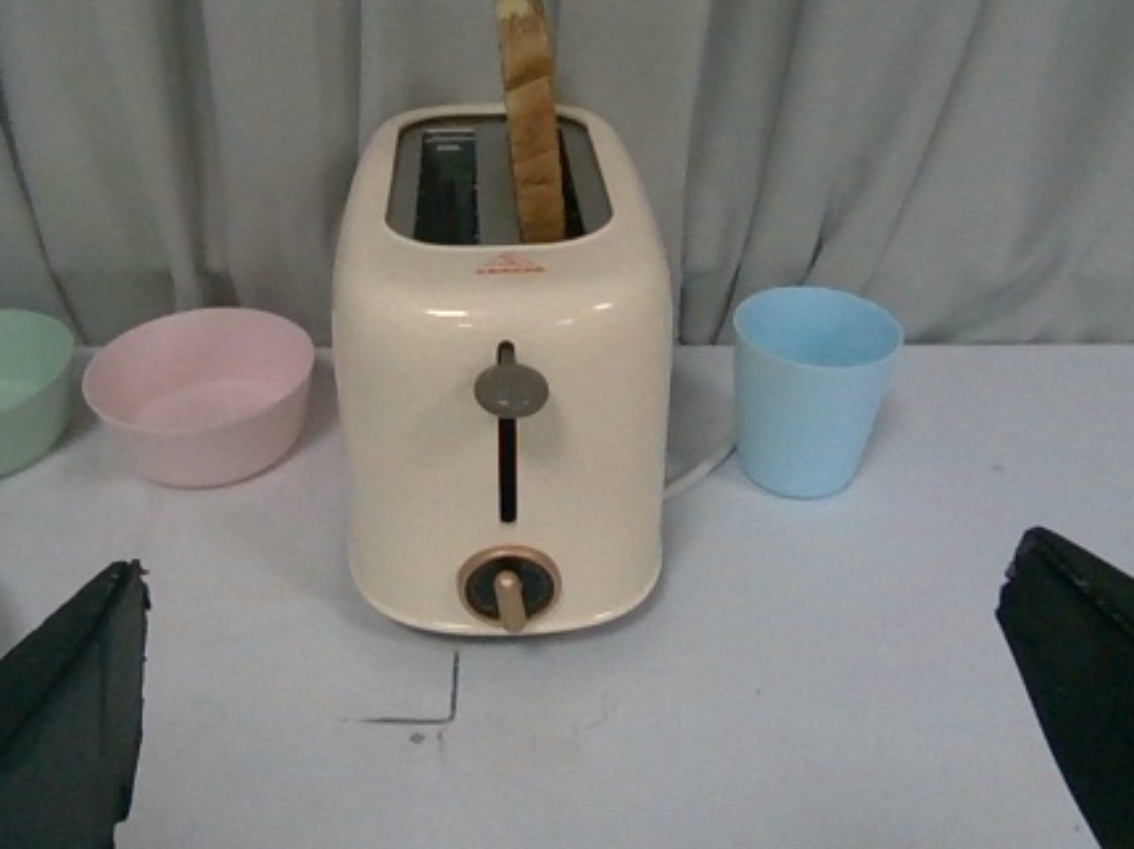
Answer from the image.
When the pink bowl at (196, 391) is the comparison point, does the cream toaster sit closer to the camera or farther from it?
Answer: Closer.
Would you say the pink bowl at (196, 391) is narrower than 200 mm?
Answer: Yes.
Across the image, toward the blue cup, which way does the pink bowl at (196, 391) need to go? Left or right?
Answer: Right.
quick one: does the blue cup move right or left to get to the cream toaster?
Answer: Left.
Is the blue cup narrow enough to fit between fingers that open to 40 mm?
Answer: No.
